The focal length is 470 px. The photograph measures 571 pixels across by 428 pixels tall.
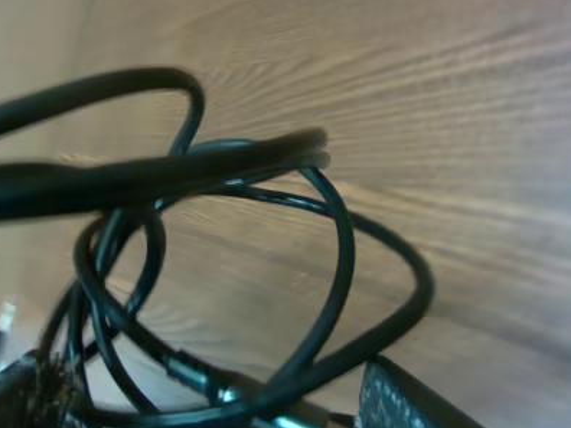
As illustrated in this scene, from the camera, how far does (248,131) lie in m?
0.496

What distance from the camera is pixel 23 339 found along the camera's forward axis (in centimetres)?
77.5

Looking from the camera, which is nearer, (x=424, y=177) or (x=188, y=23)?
(x=424, y=177)

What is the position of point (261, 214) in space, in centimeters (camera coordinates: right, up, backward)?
(-2.5, 0.0, -45.7)

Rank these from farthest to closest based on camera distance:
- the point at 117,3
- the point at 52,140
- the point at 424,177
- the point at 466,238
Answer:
the point at 52,140 > the point at 117,3 > the point at 424,177 > the point at 466,238

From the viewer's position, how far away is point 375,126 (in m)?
0.396

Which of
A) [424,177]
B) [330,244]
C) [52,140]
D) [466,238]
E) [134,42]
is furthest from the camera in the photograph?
[52,140]

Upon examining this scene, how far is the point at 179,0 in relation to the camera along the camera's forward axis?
66.4 cm

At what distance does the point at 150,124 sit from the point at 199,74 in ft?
0.366

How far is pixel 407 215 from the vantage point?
361 mm

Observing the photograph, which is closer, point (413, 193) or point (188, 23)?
point (413, 193)

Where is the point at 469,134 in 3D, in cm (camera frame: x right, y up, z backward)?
(12.5, 5.5, -34.4)

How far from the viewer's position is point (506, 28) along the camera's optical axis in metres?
0.344

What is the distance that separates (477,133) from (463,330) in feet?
0.437

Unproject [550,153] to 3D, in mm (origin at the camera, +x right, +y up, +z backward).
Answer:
(159, 37, -310)

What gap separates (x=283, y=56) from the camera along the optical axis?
19.15 inches

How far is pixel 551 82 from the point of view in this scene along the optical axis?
0.318 metres

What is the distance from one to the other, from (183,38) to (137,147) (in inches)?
6.53

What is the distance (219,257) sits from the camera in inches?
18.99

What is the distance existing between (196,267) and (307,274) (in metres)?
0.150

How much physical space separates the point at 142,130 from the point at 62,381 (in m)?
0.606

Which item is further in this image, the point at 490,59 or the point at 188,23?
the point at 188,23

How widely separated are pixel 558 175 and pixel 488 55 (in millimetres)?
101
